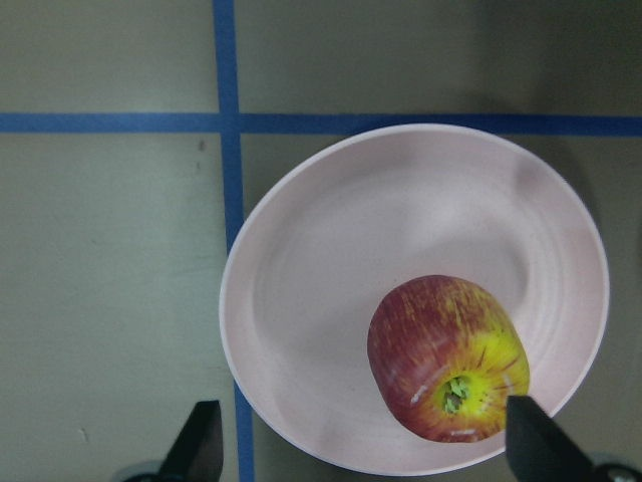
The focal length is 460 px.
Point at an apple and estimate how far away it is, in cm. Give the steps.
Pixel: (446, 355)
Edge pixels: (407, 281), (485, 436)
Size in the image = √((485 − 407)² + (436 − 281)²) = 174 px
Real size ≈ 7.7 cm
Depth = focal length × real size / size in the image = 460 × 7.7 / 174 = 20.4 cm
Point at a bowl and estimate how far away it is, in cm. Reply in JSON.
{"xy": [395, 205], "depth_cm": 23.9}
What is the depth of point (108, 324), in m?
0.267
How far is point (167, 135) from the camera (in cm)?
23.4
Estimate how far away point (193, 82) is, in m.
0.226
